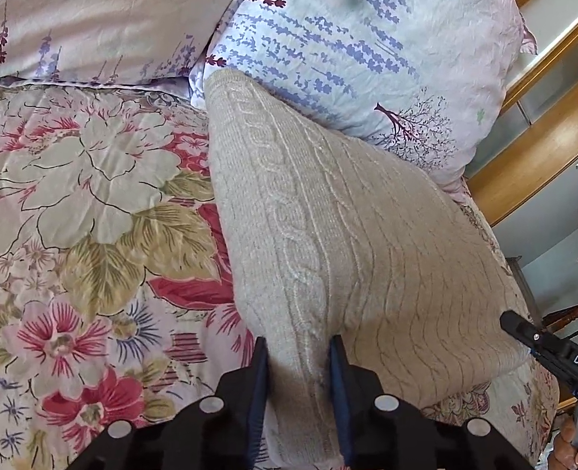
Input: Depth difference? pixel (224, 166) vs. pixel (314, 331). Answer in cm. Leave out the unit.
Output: 4.1
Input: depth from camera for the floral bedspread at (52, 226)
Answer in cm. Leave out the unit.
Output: 11.2
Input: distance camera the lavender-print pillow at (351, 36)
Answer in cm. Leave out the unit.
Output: 21.9
